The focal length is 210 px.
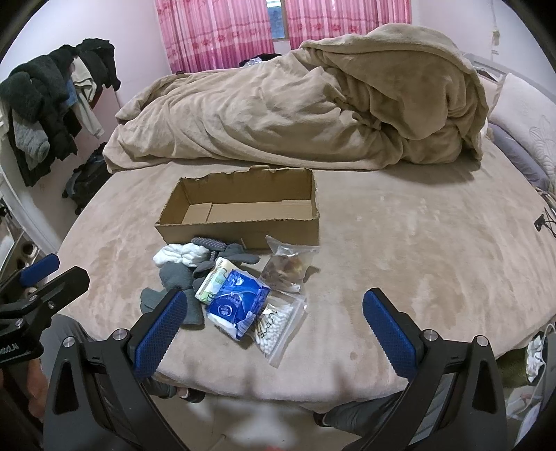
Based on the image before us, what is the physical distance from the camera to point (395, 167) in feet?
1.535

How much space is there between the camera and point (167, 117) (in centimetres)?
49.1

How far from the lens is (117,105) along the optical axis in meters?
1.300

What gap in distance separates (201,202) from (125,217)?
21.6 centimetres

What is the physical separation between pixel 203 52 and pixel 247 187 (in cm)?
272.8

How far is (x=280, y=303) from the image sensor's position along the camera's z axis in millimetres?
251

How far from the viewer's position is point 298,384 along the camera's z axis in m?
0.210

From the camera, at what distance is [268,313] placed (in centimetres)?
23.8

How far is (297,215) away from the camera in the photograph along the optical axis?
1.212 feet

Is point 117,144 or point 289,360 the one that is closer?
point 289,360

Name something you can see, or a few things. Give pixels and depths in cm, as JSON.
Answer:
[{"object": "small green-and-white pack", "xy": [213, 281], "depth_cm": 25.5}, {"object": "crumpled beige blanket", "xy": [312, 103], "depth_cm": 38.7}, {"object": "blue tissue pack", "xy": [238, 300], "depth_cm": 23.6}]

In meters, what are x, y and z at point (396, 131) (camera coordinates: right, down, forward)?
(0.296, -0.235, 0.424)

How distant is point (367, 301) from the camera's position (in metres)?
0.103

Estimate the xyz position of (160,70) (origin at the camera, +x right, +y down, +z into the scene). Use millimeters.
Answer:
(-1439, -1964, 1855)

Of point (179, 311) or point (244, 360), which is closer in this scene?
point (179, 311)

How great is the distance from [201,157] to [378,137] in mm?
482

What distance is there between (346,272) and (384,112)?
1.199ft

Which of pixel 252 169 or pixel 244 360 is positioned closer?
pixel 244 360
